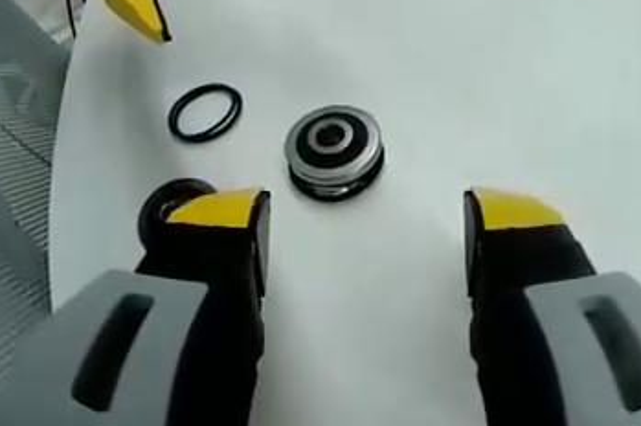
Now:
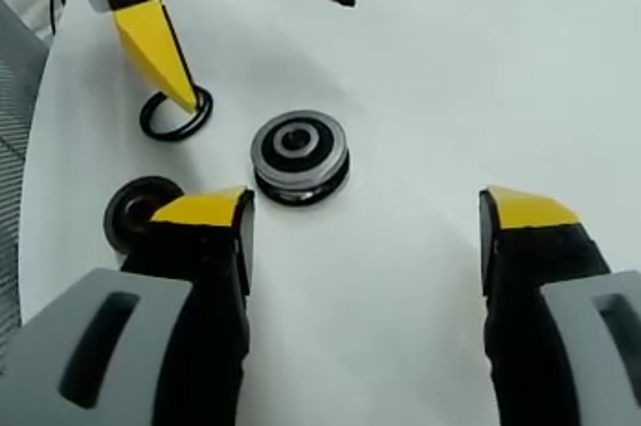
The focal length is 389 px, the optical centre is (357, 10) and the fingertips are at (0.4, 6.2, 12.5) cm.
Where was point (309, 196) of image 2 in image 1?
[344, 191]
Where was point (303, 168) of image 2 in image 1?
[339, 163]
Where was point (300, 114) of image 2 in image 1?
[333, 110]
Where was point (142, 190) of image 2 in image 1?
[176, 192]
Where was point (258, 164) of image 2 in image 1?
[292, 161]
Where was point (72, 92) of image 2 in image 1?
[98, 93]
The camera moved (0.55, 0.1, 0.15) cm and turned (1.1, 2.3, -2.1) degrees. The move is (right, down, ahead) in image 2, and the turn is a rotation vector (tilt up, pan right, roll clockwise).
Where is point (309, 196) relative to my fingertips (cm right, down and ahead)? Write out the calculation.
In image 1: (344, 191)
Lens distortion: too large to triangulate
Depth ≈ 14.6 cm
Right of the camera ≈ -2.0 cm
Down from the camera ≈ 7.7 cm
From the fingertips = (right, down, depth) − fingertips = (-2.0, 7.7, 14.6) − (0.4, 6.2, 12.5) = (-2.4, 1.5, 2.1) cm
Is that point where the fingertips would close? no
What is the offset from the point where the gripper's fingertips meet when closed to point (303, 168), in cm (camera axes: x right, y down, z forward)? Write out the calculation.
In image 1: (339, 163)
Lens distortion: too large to triangulate
Depth ≈ 14.8 cm
Right of the camera ≈ -2.2 cm
Down from the camera ≈ 6.4 cm
From the fingertips = (right, down, depth) − fingertips = (-2.2, 6.4, 14.8) − (0.4, 6.2, 12.5) = (-2.6, 0.2, 2.3) cm
Is that point where the fingertips would close? no
